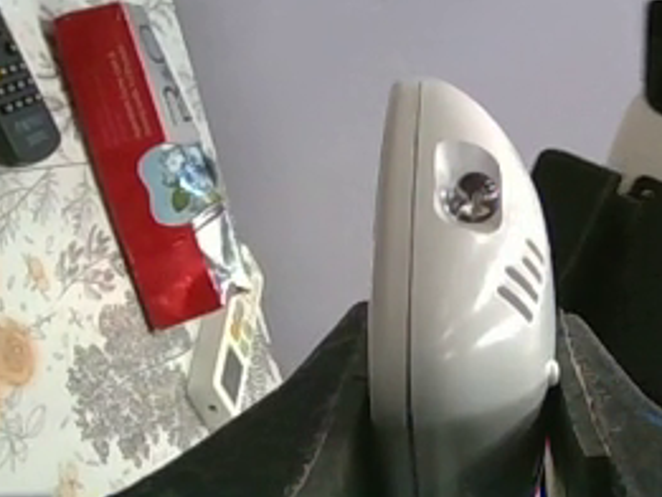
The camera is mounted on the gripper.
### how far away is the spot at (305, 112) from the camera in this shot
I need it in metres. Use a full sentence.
The distance between the lens and the spot at (305, 112) is 0.814m.

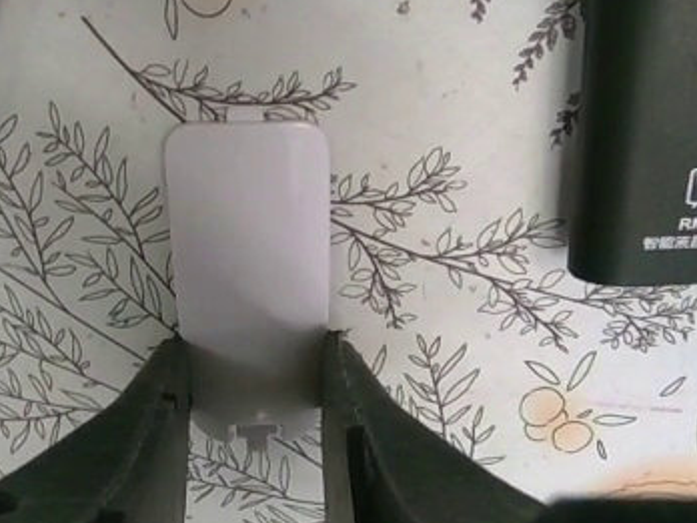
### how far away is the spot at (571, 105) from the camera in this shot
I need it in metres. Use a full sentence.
The distance between the lens and the spot at (571, 105) is 0.132m.

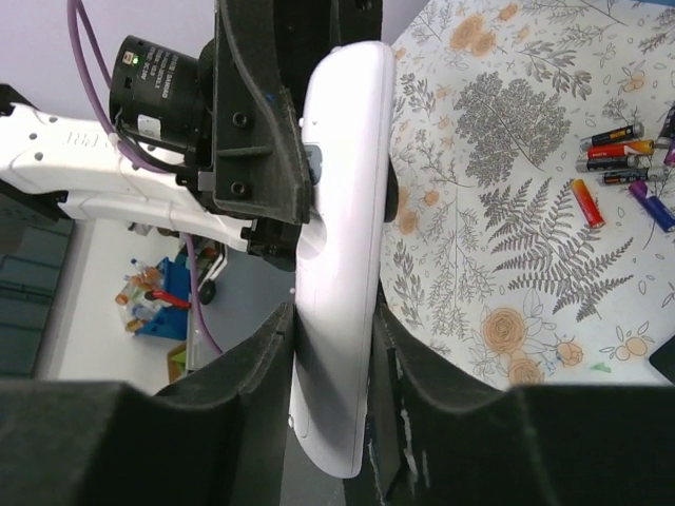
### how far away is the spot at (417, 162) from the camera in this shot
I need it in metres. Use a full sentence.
The distance between the lens and the spot at (417, 162) is 0.501m.

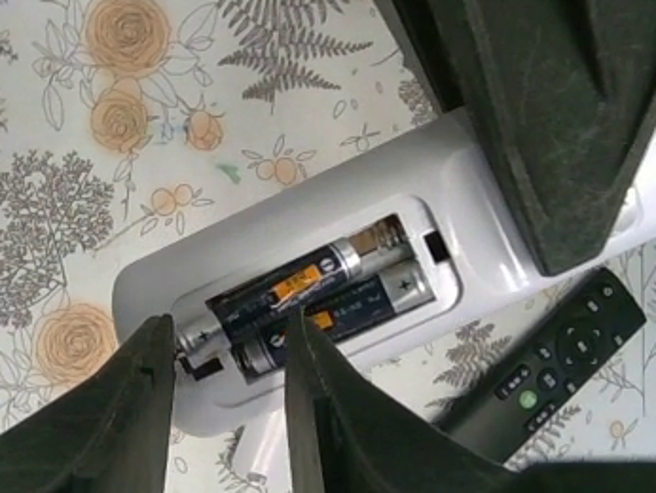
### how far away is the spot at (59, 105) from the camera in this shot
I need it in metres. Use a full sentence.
The distance between the lens and the spot at (59, 105) is 0.327m.

